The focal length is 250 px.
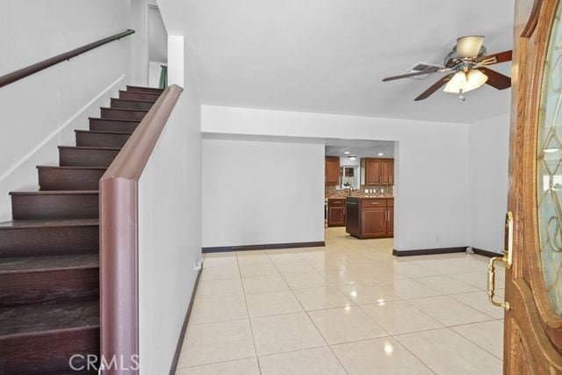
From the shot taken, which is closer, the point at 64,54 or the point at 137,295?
the point at 137,295

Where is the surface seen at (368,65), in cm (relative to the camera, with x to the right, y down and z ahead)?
(89, -124, 259)

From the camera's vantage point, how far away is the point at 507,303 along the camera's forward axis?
35.5 inches

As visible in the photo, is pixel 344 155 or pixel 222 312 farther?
pixel 344 155

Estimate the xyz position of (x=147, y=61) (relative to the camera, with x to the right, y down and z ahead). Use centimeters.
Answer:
(-239, -226, 453)

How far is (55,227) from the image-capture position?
146cm

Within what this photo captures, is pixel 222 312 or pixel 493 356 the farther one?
pixel 222 312

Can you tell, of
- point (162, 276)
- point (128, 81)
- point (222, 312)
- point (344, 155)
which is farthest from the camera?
point (344, 155)

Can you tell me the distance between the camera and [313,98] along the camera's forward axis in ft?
11.5

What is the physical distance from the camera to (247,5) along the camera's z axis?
5.79 ft

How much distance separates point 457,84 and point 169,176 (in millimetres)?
2641

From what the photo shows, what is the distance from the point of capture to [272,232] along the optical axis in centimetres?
505

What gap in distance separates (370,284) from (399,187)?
2090 millimetres

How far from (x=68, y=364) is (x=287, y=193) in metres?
4.25

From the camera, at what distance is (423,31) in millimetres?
2018

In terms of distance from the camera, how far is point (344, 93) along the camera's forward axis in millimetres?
3324

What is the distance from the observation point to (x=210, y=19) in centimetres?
193

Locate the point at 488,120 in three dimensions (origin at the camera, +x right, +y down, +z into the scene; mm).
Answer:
(3692, -1186, 4512)

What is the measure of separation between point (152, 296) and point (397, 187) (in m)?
4.51

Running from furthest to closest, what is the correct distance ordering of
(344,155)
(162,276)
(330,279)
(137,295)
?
1. (344,155)
2. (330,279)
3. (162,276)
4. (137,295)

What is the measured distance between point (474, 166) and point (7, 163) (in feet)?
20.8

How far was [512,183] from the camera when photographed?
0.87 meters

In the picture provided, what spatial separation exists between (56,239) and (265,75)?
92.6 inches
